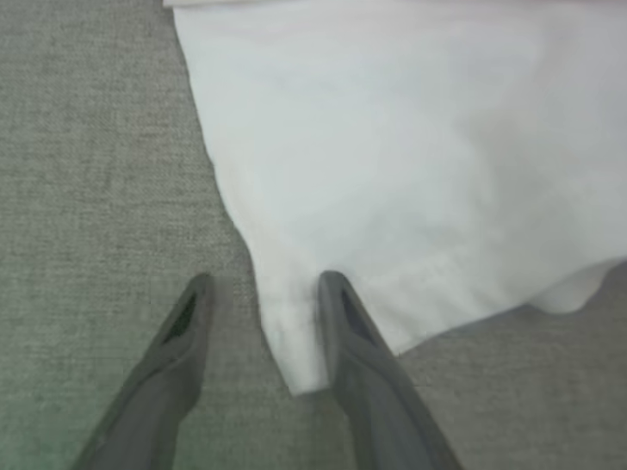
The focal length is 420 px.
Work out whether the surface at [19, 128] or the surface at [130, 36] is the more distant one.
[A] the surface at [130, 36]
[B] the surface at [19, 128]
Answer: [A]
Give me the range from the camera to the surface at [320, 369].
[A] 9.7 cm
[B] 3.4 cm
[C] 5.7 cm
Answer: [A]
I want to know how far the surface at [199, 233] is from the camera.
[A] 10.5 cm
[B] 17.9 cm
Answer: [A]
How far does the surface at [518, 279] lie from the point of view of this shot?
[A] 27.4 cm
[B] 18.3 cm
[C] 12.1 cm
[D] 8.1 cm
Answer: [C]
